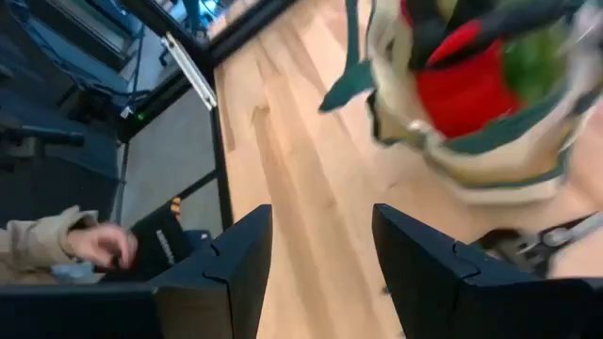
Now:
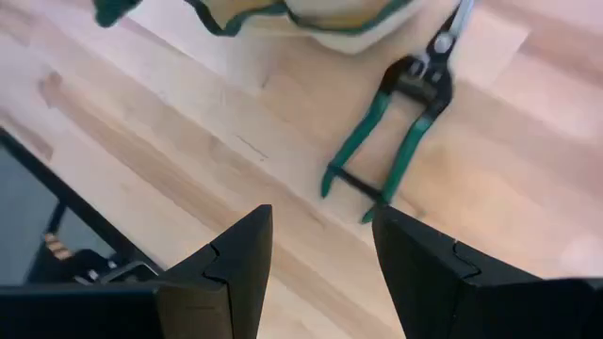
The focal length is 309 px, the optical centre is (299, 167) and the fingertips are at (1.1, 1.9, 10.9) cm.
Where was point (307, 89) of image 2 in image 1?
[419, 208]
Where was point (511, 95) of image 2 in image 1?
out of view
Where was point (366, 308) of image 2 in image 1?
out of view
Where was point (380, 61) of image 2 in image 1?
[487, 220]
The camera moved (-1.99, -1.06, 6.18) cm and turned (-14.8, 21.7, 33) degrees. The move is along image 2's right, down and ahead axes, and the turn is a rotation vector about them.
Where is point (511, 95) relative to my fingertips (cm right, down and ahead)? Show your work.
In image 1: out of view, so can't triangulate
Estimated depth: about 19.8 cm
Right of the camera: about 13.8 cm
Down from the camera: about -4.7 cm
Offset = (right, down, depth) - fingertips = (13.8, -4.7, 19.8) - (1.1, 1.9, 10.9) = (12.7, -6.6, 8.9) cm
Between the fingers? no
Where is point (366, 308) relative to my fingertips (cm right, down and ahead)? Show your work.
In image 1: out of view, so can't triangulate
Estimated depth: about 23.8 cm
Right of the camera = (x - centre x) * depth / focal length = (366 - 299) * 23.8 / 309 = 5.2 cm
Down from the camera = (y - centre y) * depth / focal length = (308 - 167) * 23.8 / 309 = 10.9 cm
Offset = (right, down, depth) - fingertips = (5.2, 10.9, 23.8) - (1.1, 1.9, 10.9) = (4.1, 9.0, 12.9) cm
Between the fingers? no
